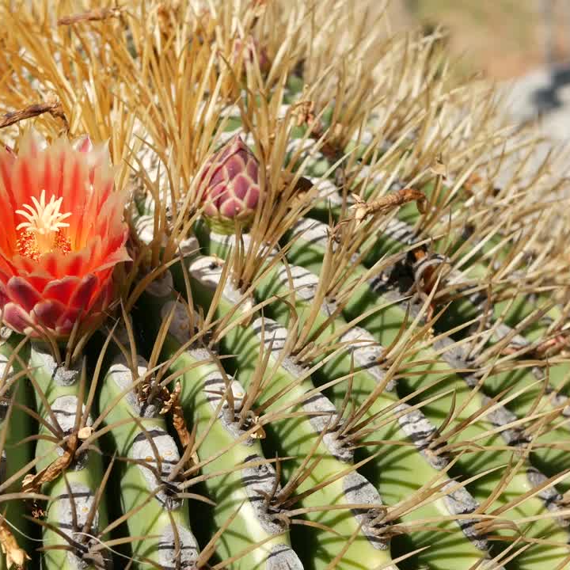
Question: narrower than 0.03 meters, the cactus flower center?
A: Yes
B: No
Answer: A

Question: Looking at this photo, what's the depth of the orange cactus flower?
A: 0.325 meters
B: 0.215 meters
C: 0.492 meters
D: 0.745 meters
Answer: A

